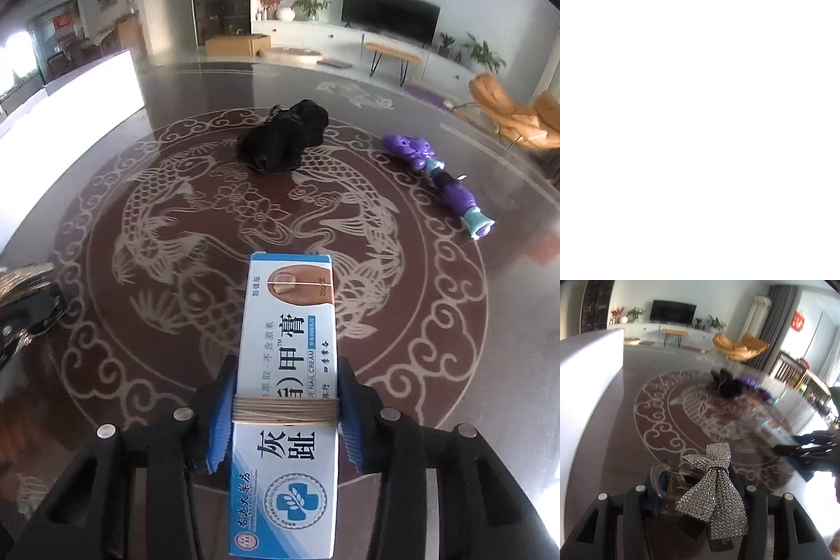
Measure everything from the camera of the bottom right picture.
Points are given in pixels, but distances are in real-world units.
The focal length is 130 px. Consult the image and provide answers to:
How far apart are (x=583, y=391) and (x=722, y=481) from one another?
19.3 cm

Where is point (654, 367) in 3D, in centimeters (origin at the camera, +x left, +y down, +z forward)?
(11.3, -13.3, 30.5)

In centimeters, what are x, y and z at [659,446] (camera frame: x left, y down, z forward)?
(5.0, 3.3, 15.8)

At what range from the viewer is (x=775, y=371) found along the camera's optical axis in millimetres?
2106

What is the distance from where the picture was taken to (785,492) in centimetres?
15.6

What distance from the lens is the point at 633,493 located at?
0.214ft

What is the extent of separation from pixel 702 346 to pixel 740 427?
2679 millimetres

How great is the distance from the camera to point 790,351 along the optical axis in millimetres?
1866

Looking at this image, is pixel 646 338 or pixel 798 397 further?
pixel 646 338

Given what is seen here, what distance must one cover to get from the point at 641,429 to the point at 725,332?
117.80 inches

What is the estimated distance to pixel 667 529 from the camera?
92 mm

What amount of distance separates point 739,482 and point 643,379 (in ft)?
0.853

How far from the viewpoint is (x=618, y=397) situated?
199 millimetres

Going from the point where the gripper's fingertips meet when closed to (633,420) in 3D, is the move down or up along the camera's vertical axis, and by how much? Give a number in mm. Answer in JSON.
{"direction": "up", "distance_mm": 44}

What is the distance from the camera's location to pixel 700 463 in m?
0.098

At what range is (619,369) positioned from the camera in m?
0.259

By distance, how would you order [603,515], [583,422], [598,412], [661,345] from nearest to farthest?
[603,515] < [583,422] < [598,412] < [661,345]

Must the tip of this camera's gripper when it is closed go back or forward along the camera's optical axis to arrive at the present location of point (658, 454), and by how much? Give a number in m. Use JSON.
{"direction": "forward", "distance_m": 0.022}

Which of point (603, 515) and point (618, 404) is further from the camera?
point (618, 404)

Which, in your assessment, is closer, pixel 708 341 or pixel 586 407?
pixel 586 407

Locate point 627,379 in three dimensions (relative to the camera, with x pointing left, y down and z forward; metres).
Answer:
(0.150, -0.087, 0.242)

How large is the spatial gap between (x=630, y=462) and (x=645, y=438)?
0.037 m

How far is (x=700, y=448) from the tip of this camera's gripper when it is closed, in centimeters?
4.8

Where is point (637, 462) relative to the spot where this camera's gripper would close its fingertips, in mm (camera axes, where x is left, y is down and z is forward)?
(66, 4, 6)

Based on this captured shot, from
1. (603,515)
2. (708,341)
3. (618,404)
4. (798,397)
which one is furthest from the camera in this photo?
(708,341)

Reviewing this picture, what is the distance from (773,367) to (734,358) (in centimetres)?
93.9

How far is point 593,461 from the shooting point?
0.372 feet
